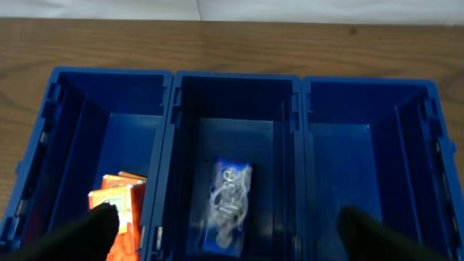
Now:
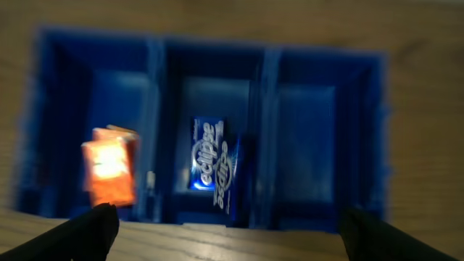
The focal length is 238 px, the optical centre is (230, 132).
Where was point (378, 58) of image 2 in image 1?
[427, 85]
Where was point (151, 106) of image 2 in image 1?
[164, 147]
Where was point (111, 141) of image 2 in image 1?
[120, 190]
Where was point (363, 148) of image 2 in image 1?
[425, 194]
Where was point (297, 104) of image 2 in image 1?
[330, 143]
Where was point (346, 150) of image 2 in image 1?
[398, 197]
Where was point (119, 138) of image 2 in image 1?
[130, 186]
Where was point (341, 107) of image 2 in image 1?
[383, 146]
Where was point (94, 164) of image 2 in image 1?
hidden
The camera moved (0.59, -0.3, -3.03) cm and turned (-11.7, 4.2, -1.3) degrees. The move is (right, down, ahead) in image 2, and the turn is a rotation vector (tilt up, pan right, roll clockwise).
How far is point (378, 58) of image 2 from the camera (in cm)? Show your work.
Match in image 1: (427, 85)
Lens distortion: small
Corrected for the turn = (427, 85) rotated by (11.7, -4.2, 1.3) degrees = (411, 40)
Shift in x = 411 - 378 = 33 px
Pixels from centre = 411 - 230 = 181 px
Depth = (focal length * move right - pixels from centre * move ahead) / shift = (238 * 0.59 - 181 * (-3.03)) / 33 = (140.42 - (-548.43)) / 33 = 688.85 / 33 = 20.9 cm
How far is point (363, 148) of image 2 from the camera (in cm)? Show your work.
Match in image 1: (425, 194)
Lens distortion: small
Corrected for the turn = (425, 194) rotated by (11.7, -4.2, 1.3) degrees = (391, 146)
Shift in x = 391 - 363 = 28 px
Pixels from centre = 391 - 230 = 161 px
Depth = (focal length * move right - pixels from centre * move ahead) / shift = (238 * 0.59 - 161 * (-3.03)) / 28 = (140.42 - (-487.83)) / 28 = 628.25 / 28 = 22.4 cm
